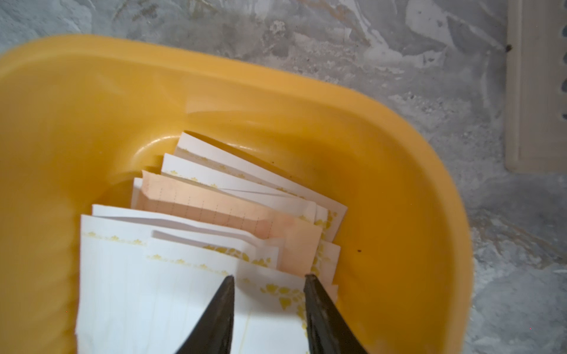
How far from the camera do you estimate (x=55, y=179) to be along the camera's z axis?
0.079m

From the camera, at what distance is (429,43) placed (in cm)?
11.6

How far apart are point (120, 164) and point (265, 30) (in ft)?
0.356

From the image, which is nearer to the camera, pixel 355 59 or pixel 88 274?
pixel 88 274

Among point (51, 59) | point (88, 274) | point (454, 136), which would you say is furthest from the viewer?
point (454, 136)

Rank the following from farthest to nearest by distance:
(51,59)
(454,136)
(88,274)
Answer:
(454,136) → (88,274) → (51,59)

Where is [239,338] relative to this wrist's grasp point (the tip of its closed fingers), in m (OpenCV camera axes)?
(-0.017, 0.029, 0.008)

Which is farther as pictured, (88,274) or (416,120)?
(416,120)

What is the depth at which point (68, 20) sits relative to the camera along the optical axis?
125mm

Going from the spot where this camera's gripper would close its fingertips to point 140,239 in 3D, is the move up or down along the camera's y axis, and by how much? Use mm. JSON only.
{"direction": "up", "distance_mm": 21}

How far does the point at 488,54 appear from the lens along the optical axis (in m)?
0.114

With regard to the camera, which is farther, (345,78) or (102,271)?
(345,78)

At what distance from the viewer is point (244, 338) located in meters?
0.103

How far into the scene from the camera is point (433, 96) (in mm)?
116

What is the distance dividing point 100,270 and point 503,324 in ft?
0.736

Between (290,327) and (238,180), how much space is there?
7.7 cm

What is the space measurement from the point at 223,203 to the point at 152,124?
52 mm

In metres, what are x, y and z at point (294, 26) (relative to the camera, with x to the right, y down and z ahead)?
(0.013, -0.083, 0.119)

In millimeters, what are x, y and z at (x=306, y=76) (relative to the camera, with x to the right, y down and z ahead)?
(21, -55, 119)

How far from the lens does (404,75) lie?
117 mm

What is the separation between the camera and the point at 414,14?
0.116 meters

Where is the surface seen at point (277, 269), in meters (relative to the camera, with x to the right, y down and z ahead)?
(0.003, 0.046, 0.102)

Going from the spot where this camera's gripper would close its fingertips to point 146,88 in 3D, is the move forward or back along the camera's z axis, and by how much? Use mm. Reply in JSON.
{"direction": "back", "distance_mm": 21}

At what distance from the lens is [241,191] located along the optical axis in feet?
0.337

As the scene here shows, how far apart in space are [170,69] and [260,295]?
0.325ft

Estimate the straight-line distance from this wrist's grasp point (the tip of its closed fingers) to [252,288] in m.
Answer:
0.012

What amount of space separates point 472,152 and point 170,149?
17.4 cm
